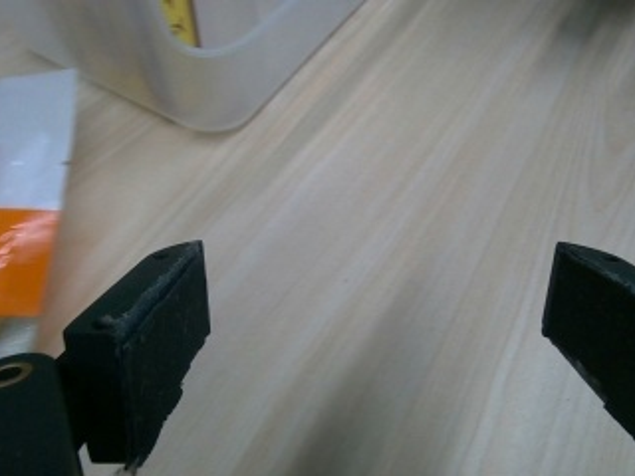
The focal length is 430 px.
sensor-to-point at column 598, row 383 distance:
3.1 in
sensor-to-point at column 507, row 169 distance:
7.9 in
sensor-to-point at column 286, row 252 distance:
6.8 in
